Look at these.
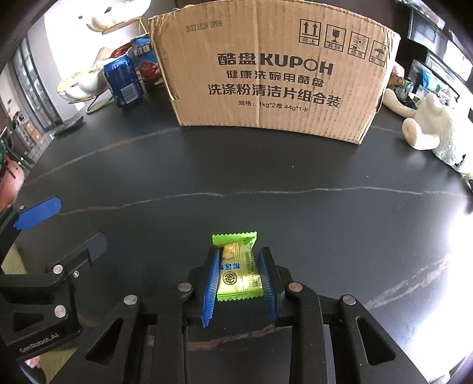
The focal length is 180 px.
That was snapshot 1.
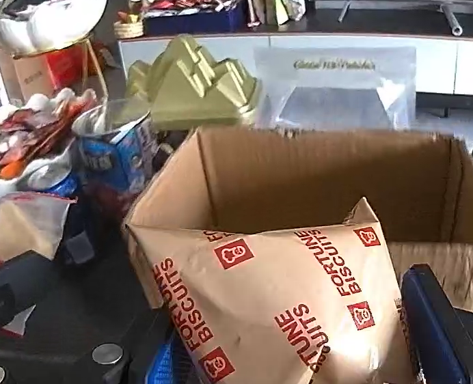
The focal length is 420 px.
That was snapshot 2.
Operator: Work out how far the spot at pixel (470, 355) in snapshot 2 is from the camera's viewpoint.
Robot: Roughly 2.8 in from the viewpoint.
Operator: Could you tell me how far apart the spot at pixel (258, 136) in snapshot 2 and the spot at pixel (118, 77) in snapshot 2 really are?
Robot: It comes to 91.0 in.
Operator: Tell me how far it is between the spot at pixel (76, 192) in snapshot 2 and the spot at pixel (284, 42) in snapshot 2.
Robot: About 43.9 in, straight-line.
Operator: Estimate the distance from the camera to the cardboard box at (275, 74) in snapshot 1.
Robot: Its depth is about 5.3 in.
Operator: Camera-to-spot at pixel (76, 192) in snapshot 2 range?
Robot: Roughly 17.5 in.
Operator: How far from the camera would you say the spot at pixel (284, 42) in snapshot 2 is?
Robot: 54.2 in.
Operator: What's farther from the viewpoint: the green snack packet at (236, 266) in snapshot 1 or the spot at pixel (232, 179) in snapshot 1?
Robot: The spot at pixel (232, 179) in snapshot 1 sits farther back.
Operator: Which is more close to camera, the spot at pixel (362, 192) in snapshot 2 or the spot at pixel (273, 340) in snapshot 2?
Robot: The spot at pixel (273, 340) in snapshot 2 is closer to the camera.
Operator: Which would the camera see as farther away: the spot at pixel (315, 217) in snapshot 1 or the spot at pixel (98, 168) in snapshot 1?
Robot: I think the spot at pixel (98, 168) in snapshot 1.
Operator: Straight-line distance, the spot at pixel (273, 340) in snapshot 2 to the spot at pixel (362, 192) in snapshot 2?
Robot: approx 11.9 in
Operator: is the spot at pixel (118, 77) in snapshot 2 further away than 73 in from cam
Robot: yes
